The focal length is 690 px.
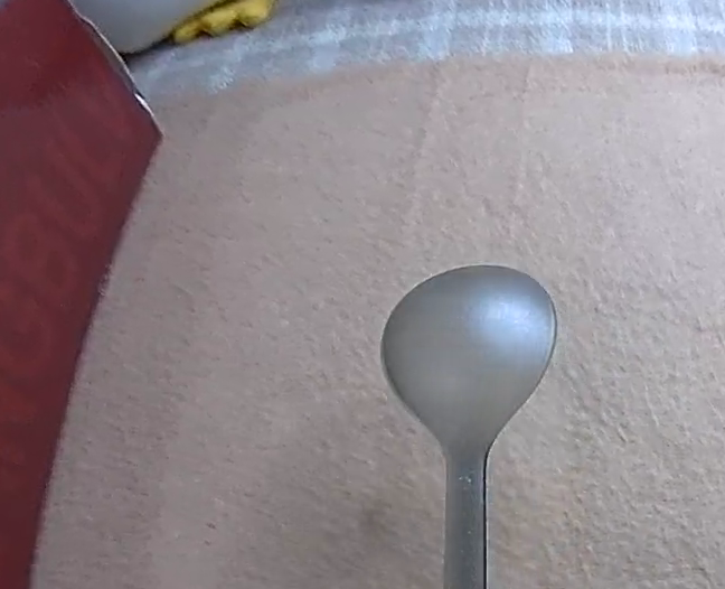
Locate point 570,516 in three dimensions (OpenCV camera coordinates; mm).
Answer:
(49, 52, 152)

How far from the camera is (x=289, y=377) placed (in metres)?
0.199

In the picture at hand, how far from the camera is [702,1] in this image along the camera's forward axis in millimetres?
251

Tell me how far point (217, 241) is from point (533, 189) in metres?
0.108

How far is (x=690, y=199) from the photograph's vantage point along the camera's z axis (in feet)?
0.633

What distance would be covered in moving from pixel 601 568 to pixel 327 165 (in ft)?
0.537

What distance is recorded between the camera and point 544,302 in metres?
0.145

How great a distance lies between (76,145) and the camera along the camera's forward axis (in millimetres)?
234

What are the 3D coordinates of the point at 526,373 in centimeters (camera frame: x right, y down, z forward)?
(3.3, 1.5, 13.5)

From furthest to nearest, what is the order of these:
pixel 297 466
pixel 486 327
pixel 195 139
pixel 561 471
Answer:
pixel 195 139, pixel 297 466, pixel 561 471, pixel 486 327

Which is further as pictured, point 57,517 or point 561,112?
point 561,112

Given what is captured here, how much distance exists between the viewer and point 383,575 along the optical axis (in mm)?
158

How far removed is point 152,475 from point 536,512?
0.113 meters

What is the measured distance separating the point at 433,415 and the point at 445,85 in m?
0.158

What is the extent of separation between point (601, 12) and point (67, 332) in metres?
0.237

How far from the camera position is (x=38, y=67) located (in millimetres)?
213

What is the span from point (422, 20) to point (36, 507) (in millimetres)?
241

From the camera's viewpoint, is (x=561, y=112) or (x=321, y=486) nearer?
(x=321, y=486)

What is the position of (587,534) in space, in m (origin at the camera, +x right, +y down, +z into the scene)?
(0.053, 0.055, 0.148)

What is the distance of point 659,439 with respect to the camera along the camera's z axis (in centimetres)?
15.6

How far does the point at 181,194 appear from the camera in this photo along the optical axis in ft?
0.863

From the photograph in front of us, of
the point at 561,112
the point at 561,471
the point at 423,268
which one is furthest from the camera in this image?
the point at 561,112

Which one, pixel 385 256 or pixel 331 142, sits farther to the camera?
pixel 331 142
